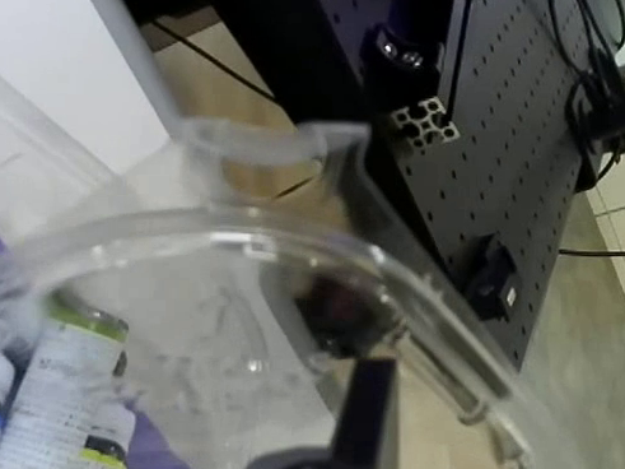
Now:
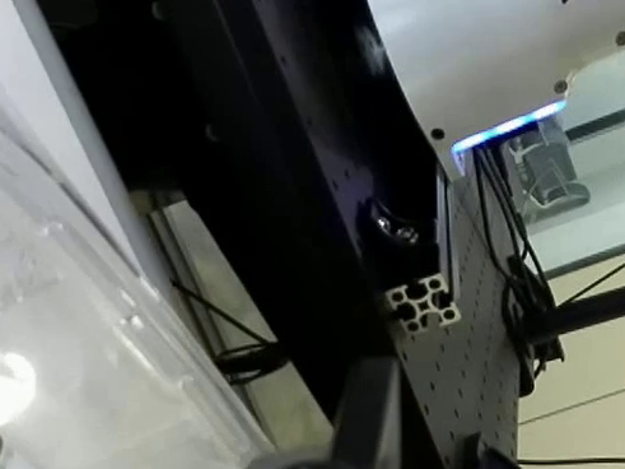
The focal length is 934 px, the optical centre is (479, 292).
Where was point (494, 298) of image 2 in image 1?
[556, 96]
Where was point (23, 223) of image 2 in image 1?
[36, 85]
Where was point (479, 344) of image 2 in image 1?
[520, 146]
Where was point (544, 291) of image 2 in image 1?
[621, 83]
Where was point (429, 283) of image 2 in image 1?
[428, 105]
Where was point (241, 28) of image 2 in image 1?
out of view
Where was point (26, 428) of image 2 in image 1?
[42, 248]
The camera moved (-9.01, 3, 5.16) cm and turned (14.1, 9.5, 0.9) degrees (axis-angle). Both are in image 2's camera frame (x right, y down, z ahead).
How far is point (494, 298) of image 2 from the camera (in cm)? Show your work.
Same point in image 1: (556, 96)
Lens distortion: small
Corrected for the turn = (556, 96) rotated by (-14.1, -9.5, -0.9) degrees = (399, 329)
Parallax in x = 399 - 494 = -95 px
Pixels from centre = 399 - 479 = -80 px
Depth = (focal length * move right - pixels from centre * move ahead) / parallax = (934 * (-9.01) - (-80) * 5.16) / (-95) = (-8415.34 - (-412.8)) / (-95) = -8002.54 / (-95) = 84.2 cm
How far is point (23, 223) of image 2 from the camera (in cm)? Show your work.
Same point in image 1: (36, 85)
Lens distortion: small
Corrected for the turn = (36, 85) rotated by (-14.1, -9.5, -0.9) degrees = (-160, 319)
Parallax in x = -160 - 23 = -183 px
Pixels from centre = -160 - 479 = -639 px
Depth = (focal length * move right - pixels from centre * move ahead) / parallax = (934 * (-9.01) - (-639) * 5.16) / (-183) = (-8415.34 - (-3297.24)) / (-183) = -5118.1 / (-183) = 28.0 cm
